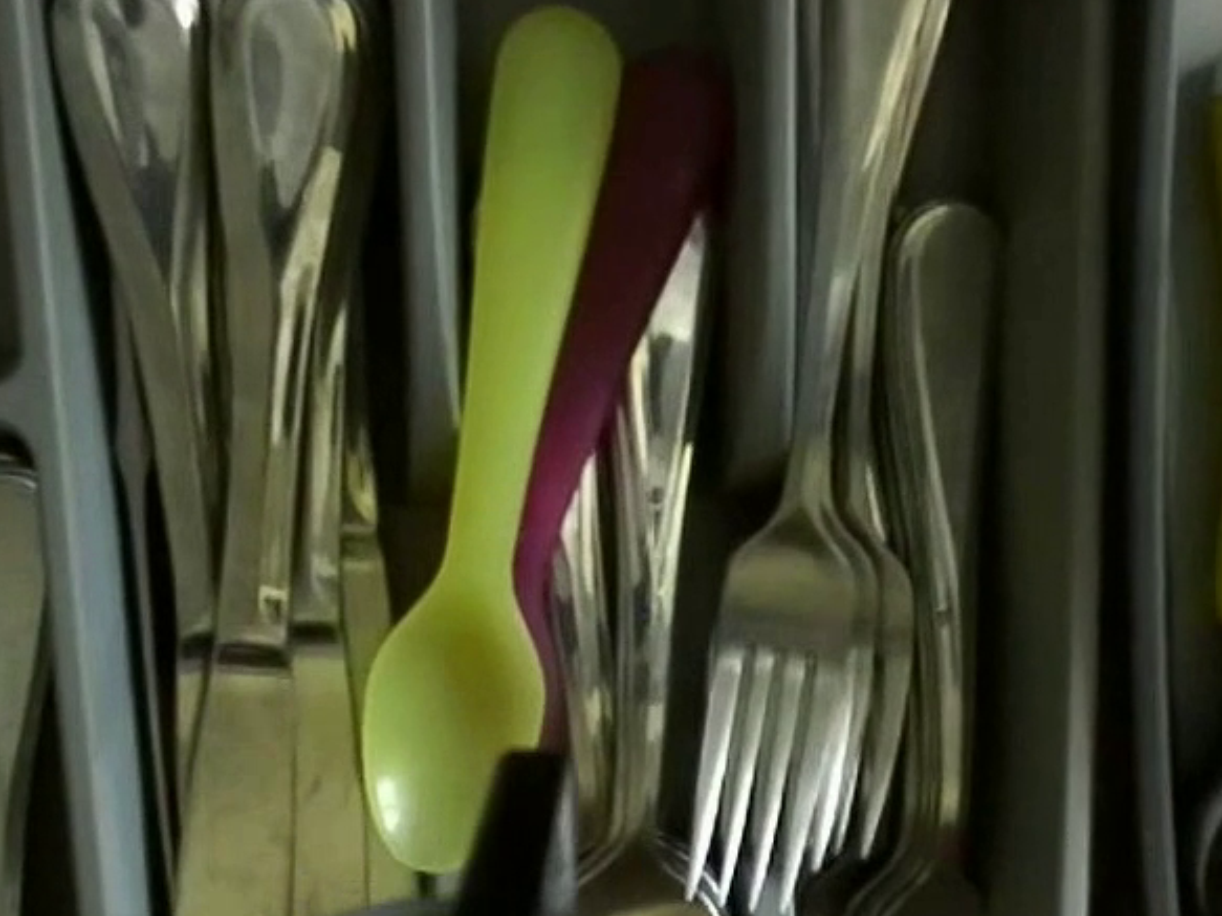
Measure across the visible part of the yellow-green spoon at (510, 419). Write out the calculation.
Actual span ~ 15.7 cm
Edges: (421, 870), (591, 19)
Span in the image = sqrt((591 - 421)**2 + (870 - 19)**2) = 868 px
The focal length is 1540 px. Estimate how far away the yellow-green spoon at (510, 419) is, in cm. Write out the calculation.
Distance = focal length * actual span / span in the image = 1540 * 15.7 / 868 = 27.9 cm
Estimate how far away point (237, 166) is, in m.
0.262
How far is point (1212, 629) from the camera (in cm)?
31.3
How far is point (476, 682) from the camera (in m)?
0.286
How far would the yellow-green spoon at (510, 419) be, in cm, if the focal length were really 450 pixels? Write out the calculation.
Distance = focal length * actual span / span in the image = 450 * 15.7 / 868 = 8.1 cm
